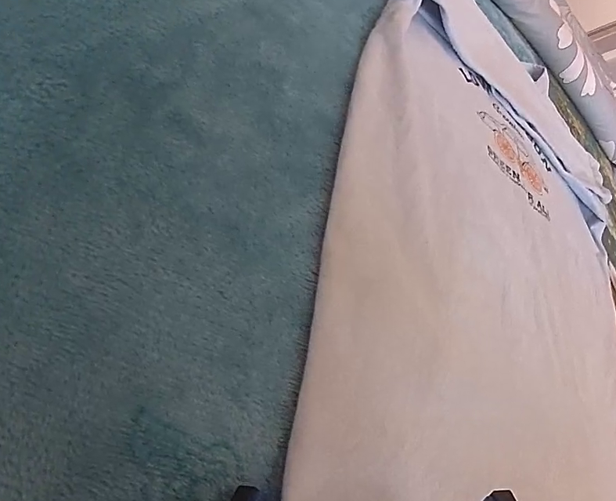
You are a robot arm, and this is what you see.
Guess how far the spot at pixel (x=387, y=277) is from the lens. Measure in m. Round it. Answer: 0.18 m
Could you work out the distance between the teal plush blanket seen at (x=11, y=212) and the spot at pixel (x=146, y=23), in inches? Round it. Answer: 4 in
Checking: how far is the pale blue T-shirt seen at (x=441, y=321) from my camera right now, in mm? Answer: 196 mm
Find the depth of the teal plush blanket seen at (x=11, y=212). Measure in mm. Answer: 102 mm
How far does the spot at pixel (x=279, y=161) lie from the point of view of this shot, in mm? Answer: 174 mm
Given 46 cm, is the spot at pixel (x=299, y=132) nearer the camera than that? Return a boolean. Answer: true
